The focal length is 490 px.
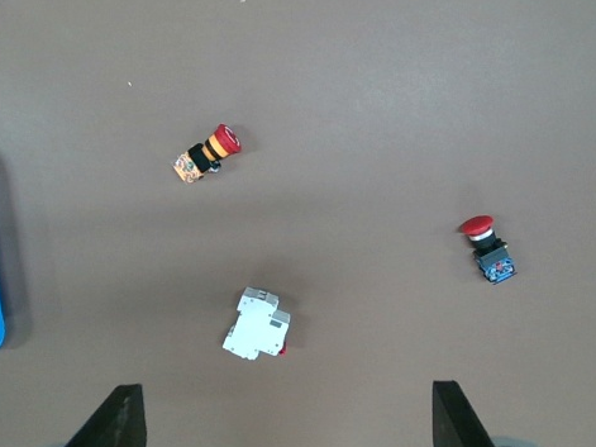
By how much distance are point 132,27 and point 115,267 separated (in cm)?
29.5

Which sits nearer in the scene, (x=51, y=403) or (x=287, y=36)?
(x=287, y=36)

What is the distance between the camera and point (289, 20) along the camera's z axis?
1.858 ft

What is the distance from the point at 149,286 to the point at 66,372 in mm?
169

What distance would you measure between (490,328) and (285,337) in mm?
263

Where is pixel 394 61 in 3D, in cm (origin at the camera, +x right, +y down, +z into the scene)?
(11.3, -19.0, 56.6)

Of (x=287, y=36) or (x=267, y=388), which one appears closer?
(x=287, y=36)

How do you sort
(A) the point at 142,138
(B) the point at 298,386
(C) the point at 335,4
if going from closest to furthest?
1. (C) the point at 335,4
2. (A) the point at 142,138
3. (B) the point at 298,386

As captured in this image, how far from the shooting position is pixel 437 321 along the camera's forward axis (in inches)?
24.37

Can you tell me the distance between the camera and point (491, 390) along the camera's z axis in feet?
2.069

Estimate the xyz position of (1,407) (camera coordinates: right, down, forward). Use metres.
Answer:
(-0.399, 0.248, 0.679)

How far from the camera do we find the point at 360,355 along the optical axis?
24.95 inches

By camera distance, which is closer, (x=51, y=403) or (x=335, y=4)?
(x=335, y=4)

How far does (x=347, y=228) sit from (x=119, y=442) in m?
0.486

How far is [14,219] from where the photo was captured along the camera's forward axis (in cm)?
63.2

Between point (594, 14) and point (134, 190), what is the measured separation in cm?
58.5

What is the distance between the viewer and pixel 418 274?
61.0cm

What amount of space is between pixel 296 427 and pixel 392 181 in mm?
349

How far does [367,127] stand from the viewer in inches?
22.91

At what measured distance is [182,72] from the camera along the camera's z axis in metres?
0.585

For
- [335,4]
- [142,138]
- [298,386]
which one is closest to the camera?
[335,4]

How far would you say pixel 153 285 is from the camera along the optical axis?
63.5 cm

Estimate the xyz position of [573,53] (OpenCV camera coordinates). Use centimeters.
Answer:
(32.3, -19.9, 55.0)
